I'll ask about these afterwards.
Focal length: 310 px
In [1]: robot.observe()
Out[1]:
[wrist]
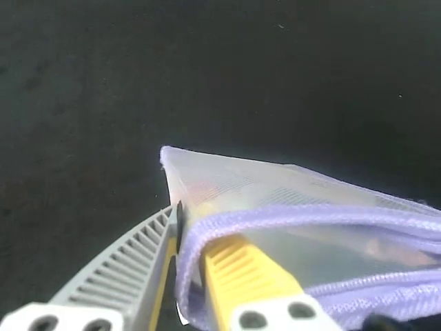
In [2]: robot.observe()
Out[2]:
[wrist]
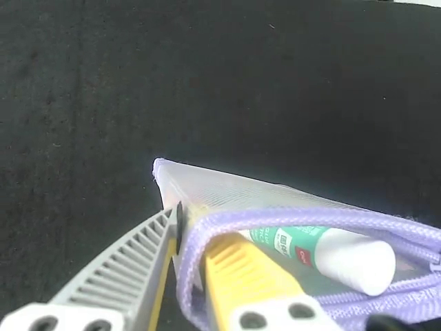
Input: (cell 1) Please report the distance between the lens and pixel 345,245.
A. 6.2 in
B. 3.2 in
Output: A
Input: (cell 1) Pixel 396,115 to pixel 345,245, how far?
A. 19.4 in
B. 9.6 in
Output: B
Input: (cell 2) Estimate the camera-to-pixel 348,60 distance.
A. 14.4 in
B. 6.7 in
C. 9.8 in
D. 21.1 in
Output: A
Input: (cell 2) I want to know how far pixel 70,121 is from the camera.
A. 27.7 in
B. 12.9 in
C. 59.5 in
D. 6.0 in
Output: B
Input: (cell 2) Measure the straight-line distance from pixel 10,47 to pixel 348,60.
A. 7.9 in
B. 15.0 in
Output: B
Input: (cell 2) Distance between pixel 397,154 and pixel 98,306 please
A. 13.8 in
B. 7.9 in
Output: A
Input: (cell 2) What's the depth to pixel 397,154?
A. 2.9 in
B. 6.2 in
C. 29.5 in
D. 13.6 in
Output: D
